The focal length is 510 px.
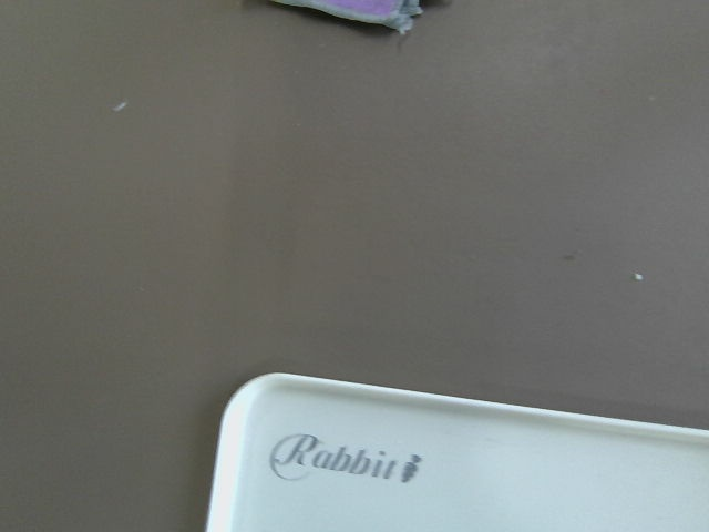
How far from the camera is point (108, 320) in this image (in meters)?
0.33

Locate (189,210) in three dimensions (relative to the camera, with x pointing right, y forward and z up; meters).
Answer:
(-0.107, 0.330, 0.035)

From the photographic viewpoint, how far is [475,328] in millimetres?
296

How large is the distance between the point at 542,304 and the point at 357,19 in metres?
0.20

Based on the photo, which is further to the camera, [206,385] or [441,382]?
[206,385]

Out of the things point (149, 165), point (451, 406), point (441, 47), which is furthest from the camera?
point (149, 165)

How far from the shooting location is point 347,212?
0.31 metres

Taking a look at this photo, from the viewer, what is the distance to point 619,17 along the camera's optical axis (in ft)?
0.98

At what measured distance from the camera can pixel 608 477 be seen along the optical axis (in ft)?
0.91

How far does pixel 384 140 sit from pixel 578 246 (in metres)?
0.13

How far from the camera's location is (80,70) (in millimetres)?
352

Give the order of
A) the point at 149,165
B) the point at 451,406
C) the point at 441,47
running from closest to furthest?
the point at 451,406 → the point at 441,47 → the point at 149,165

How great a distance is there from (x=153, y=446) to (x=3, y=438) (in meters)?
0.11

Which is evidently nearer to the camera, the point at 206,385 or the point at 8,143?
the point at 206,385

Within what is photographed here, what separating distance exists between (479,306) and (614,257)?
0.08m

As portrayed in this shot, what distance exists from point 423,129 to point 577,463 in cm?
20.9

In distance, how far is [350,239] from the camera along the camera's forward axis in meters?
0.31

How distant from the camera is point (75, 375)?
33.2cm

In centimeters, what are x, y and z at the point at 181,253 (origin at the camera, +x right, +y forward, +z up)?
(-11.2, 32.8, 0.7)

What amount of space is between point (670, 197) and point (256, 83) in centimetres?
25.7

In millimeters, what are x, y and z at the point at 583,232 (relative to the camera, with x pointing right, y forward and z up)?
(129, 291, 18)

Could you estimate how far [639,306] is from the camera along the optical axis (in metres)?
0.28

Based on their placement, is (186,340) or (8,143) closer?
(186,340)
